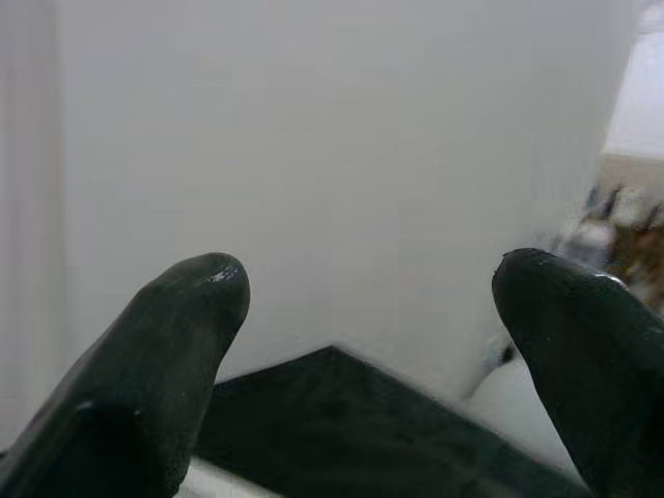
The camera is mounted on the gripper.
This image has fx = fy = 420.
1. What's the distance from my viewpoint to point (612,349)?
That's 2.5 in.
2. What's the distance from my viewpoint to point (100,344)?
That's 2.4 in.
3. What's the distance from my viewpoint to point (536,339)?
That's 3.3 in.
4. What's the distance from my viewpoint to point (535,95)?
That's 33.8 in.
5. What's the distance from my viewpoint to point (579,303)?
That's 2.9 in.
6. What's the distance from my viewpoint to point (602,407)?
That's 2.6 in.
